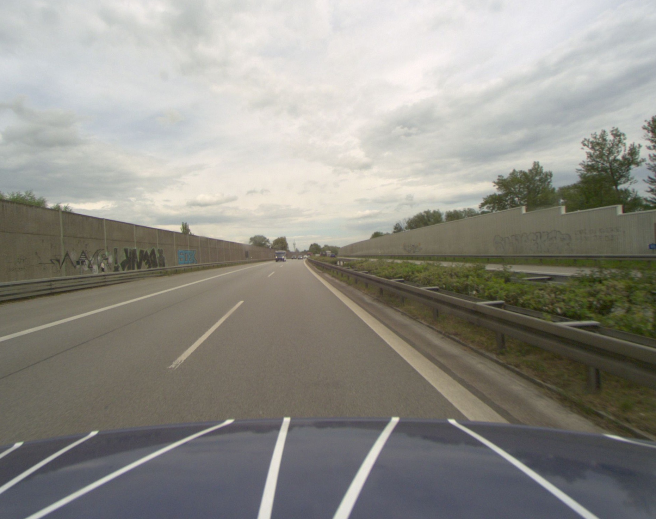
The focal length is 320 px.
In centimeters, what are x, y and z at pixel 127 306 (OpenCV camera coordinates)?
(-693, 161, 1016)

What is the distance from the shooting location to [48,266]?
46.9 feet

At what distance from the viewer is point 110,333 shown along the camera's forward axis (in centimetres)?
659

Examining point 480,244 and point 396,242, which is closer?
point 480,244

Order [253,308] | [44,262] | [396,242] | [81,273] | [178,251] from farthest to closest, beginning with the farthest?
1. [396,242]
2. [178,251]
3. [81,273]
4. [44,262]
5. [253,308]

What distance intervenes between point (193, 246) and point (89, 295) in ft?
78.1

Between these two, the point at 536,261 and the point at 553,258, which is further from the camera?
the point at 536,261

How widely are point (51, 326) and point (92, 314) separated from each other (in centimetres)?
166

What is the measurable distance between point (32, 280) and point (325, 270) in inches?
765

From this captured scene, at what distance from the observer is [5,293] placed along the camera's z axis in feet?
33.3

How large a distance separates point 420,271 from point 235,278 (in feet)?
49.7

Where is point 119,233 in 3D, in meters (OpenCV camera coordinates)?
(-14.92, -1.84, 20.99)

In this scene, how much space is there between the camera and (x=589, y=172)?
59.5 m

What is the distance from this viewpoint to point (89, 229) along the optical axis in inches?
695

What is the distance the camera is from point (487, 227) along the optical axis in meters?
33.1

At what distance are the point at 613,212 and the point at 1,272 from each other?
1243 inches

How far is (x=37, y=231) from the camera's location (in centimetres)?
1375

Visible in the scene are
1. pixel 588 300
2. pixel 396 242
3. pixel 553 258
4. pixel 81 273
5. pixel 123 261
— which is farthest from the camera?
pixel 396 242

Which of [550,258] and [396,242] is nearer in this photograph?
[550,258]

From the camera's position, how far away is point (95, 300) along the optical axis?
1155 centimetres

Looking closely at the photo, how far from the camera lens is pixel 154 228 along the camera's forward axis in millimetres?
26458

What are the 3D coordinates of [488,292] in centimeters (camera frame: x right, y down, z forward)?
(277, 59, 612)

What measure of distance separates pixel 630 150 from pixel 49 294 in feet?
216
